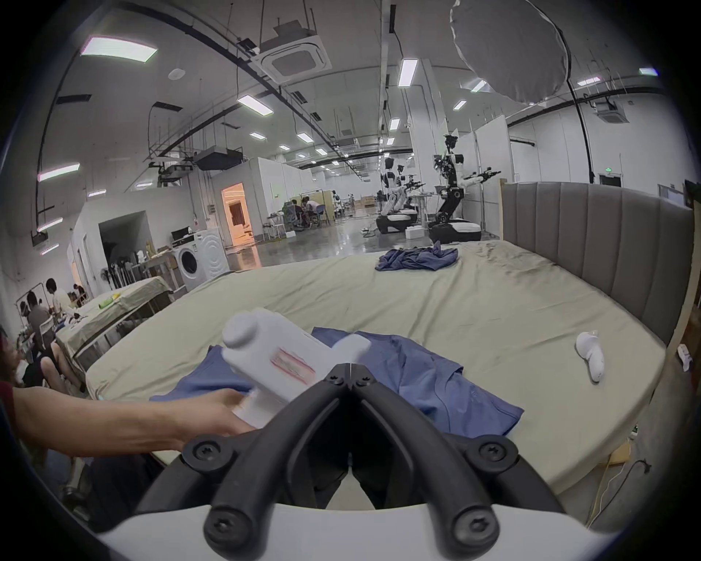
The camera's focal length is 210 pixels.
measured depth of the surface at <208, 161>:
17 feet
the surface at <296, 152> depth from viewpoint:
24 feet
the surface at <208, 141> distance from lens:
18 feet
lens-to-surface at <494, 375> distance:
1 foot
